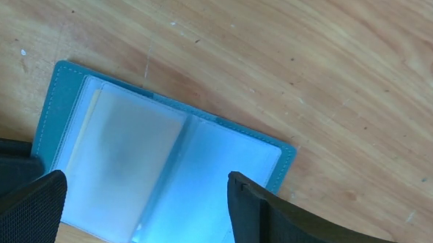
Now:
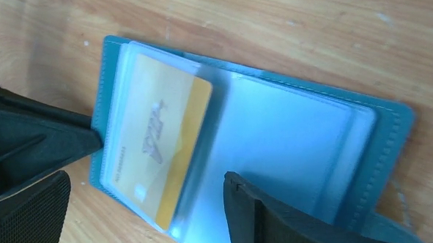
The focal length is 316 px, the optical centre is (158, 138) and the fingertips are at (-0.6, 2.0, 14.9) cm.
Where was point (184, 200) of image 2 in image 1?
[147, 212]
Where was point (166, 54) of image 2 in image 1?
[146, 99]
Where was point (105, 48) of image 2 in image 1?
[60, 74]
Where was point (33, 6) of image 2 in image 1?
out of view
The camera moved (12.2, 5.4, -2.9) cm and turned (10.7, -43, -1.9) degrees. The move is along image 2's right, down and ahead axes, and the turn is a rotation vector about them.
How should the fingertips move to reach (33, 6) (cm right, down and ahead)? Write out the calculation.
Match in image 1: out of view, so can't triangulate
Estimated depth ≈ 26.2 cm
Right of the camera = (x - centre x) · depth / focal length = (33 - 158) · 26.2 / 316 = -10.4 cm
Down from the camera = (y - centre y) · depth / focal length = (6 - 138) · 26.2 / 316 = -10.9 cm
Offset = (right, down, depth) - fingertips = (-10.4, -10.9, 26.2) - (-0.6, 2.0, 14.9) = (-9.8, -12.9, 11.3) cm
Is that point where the fingertips would close? no
